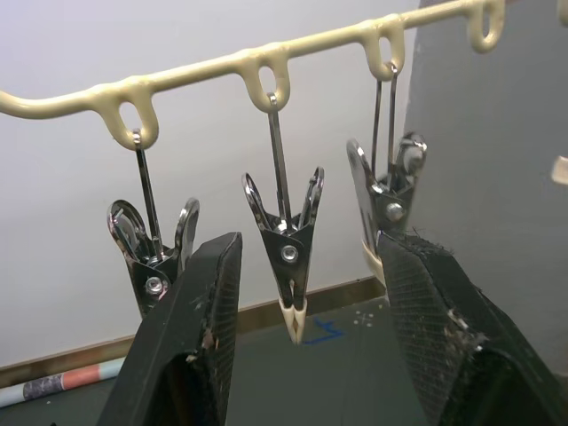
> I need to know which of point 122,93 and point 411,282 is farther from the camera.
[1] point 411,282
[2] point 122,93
2
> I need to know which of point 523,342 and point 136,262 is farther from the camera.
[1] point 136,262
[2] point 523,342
1
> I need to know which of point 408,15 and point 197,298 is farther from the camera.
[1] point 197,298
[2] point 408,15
2
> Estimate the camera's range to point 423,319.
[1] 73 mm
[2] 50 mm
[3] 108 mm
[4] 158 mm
1
